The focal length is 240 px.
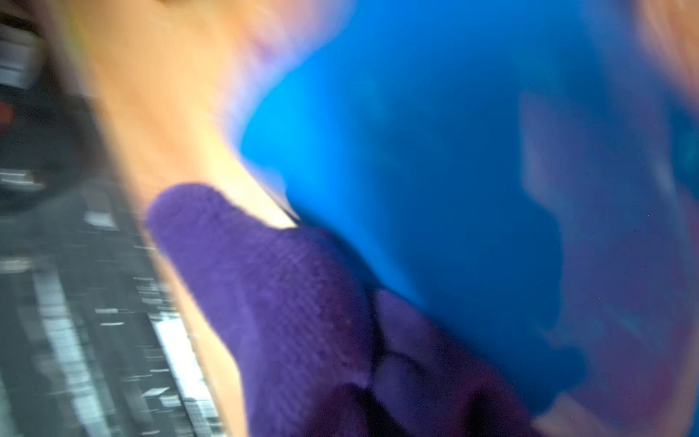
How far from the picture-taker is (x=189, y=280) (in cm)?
7.2
